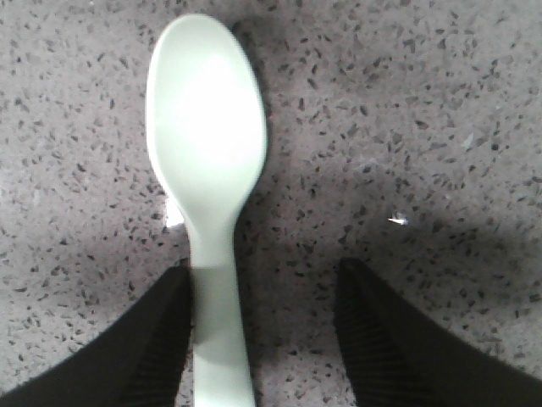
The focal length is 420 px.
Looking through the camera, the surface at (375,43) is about 12 cm away.
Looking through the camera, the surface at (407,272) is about 12 cm away.
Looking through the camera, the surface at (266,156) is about 12 cm away.
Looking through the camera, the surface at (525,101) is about 11 cm away.
